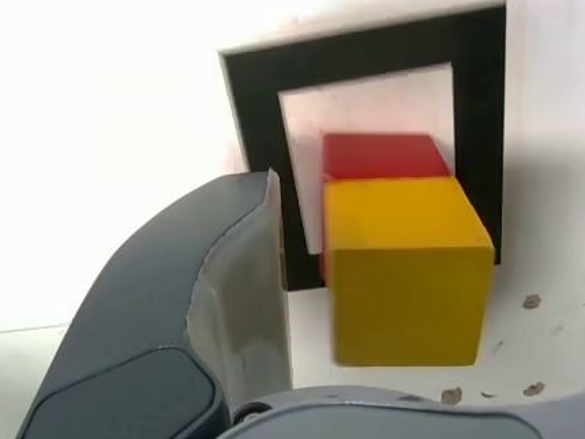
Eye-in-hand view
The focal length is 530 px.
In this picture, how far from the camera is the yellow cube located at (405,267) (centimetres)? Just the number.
14
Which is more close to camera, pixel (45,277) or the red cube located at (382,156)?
red cube located at (382,156)
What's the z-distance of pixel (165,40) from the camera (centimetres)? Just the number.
19
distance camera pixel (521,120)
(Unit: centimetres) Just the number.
20
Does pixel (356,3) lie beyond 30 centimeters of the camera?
No
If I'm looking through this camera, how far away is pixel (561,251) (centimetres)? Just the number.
23
